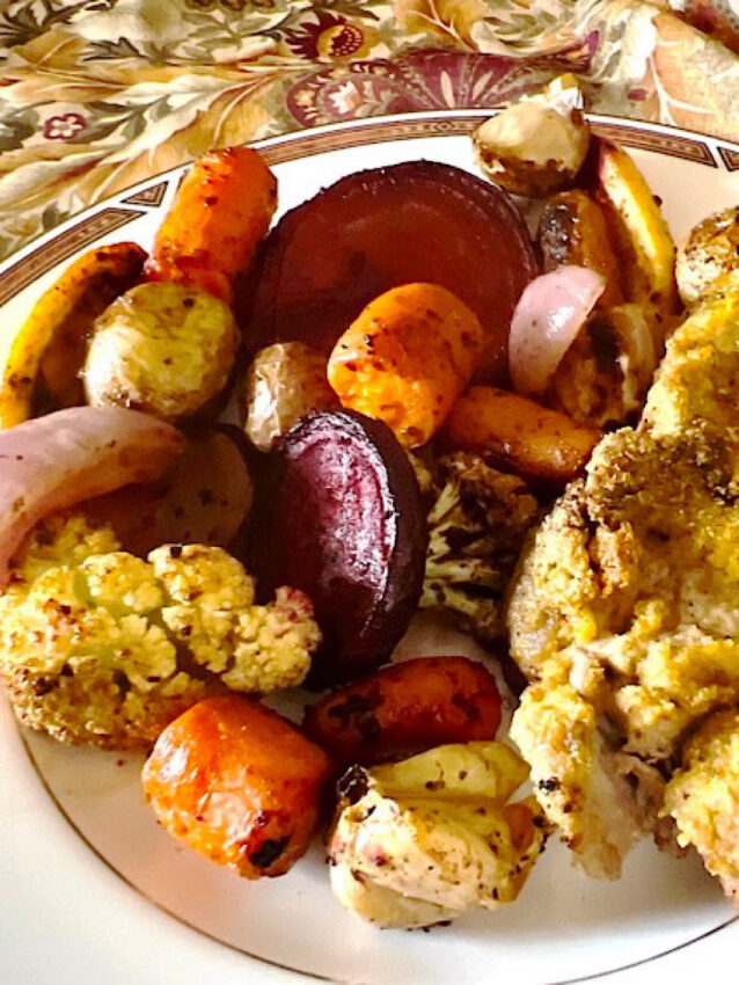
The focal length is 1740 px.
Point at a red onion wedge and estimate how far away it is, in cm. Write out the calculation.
Pixel: (549, 323)
Edges: (514, 388), (580, 267)
Apparent size = √((580 - 514)² + (388 - 267)²) = 138 px
Real size ≈ 3.3 cm
Distance from the camera = focal length × real size / apparent size = 1740 × 3.3 / 138 = 41.6 cm
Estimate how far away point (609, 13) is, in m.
0.561
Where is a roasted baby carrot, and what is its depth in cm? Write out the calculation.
Pixel: (408, 359)
Edges: (366, 414), (455, 297)
Apparent size = √((455 - 366)² + (414 - 297)²) = 147 px
Real size ≈ 3.4 cm
Distance from the camera = focal length × real size / apparent size = 1740 × 3.4 / 147 = 40.2 cm
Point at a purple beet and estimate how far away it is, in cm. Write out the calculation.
Pixel: (390, 254)
Edges: (251, 279), (527, 233)
Apparent size = √((527 - 251)² + (279 - 233)²) = 280 px
Real size ≈ 7.2 cm
Distance from the camera = focal length × real size / apparent size = 1740 × 7.2 / 280 = 44.7 cm
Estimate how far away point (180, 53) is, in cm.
59.6
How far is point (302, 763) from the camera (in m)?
0.360
